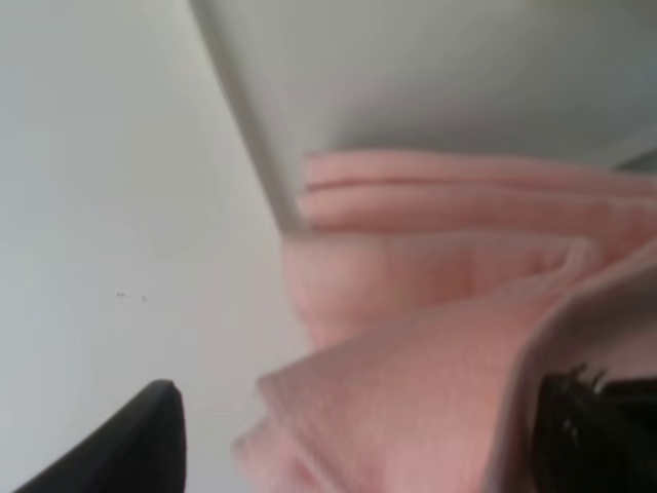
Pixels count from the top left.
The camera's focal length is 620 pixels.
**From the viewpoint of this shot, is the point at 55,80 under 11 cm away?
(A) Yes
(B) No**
(B)

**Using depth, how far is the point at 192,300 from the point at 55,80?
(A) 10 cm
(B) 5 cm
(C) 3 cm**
(A)

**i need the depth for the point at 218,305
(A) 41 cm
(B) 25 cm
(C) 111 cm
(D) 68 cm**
(B)

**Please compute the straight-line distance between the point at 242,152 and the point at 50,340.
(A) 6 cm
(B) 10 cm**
(B)

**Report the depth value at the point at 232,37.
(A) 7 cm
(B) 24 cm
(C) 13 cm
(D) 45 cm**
(B)

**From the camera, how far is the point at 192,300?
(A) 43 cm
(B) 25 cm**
(B)

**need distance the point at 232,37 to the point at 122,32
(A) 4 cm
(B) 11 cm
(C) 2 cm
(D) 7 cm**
(A)

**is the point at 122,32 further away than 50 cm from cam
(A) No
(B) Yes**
(A)

